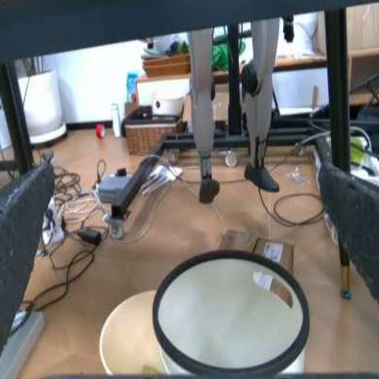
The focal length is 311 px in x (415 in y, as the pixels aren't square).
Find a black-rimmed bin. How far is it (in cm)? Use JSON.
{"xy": [232, 313], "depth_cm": 58.5}
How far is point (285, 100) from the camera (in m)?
2.304
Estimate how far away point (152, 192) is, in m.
1.843
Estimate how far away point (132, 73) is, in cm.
266.2
